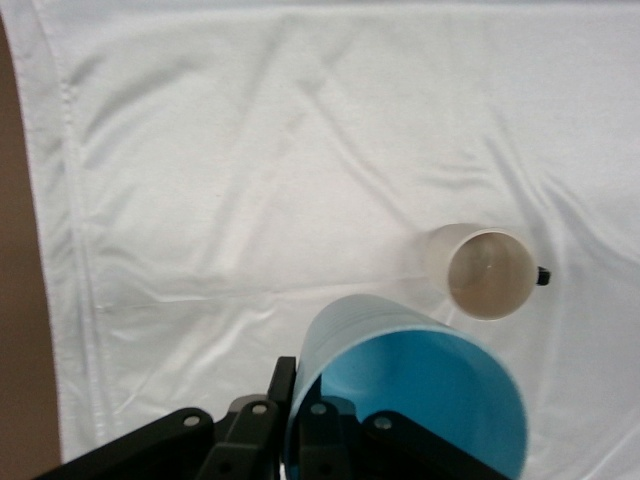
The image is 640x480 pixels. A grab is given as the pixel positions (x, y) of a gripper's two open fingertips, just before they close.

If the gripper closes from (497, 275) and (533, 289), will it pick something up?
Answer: Yes

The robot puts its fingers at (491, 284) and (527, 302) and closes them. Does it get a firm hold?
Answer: Yes

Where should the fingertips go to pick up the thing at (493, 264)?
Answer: [[461, 330], [469, 283]]

